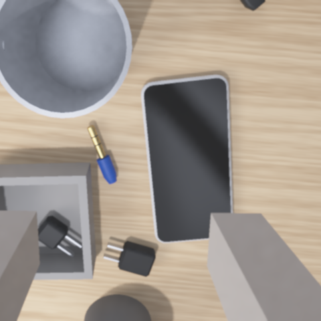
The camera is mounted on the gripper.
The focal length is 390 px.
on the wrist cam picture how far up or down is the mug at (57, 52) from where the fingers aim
You need 0.048 meters up.
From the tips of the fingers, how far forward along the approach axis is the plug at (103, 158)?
That'd be 0.224 meters.
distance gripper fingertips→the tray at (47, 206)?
About 0.259 meters straight-line.
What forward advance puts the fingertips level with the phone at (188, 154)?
Close to 0.224 meters.
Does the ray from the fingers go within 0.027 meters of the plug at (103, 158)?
no
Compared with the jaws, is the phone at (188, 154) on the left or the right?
Right, no doubt.
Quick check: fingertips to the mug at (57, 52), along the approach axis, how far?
That'd be 0.228 meters.
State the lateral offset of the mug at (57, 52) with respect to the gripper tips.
Just about 0.055 meters left.
